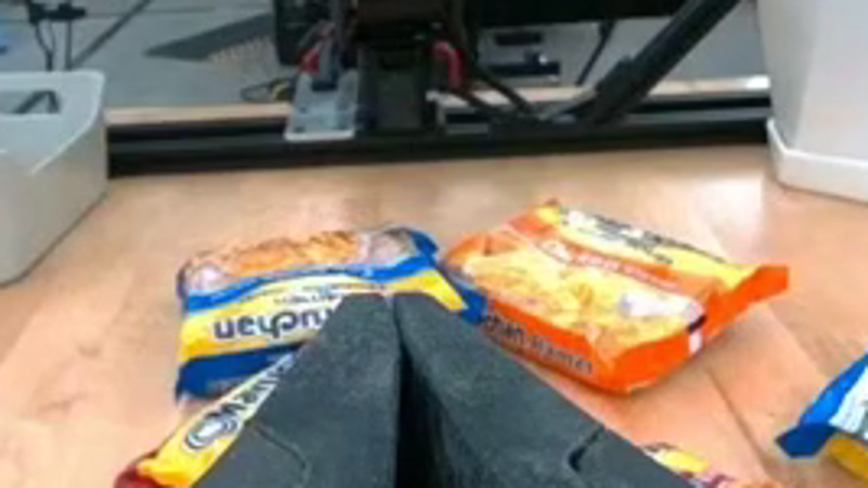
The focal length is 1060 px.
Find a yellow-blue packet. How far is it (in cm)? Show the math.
Pixel: (261, 291)
Edge pixels: (181, 332), (434, 259)
Size in pixels = √((434 - 181)² + (332 - 259)²) = 263 px
Real size ≈ 12.6 cm
Distance = focal length × real size / size in pixels = 1060 × 12.6 / 263 = 50.8 cm
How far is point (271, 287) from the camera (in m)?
0.500
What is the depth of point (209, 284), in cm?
51.7
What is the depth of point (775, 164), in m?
0.670
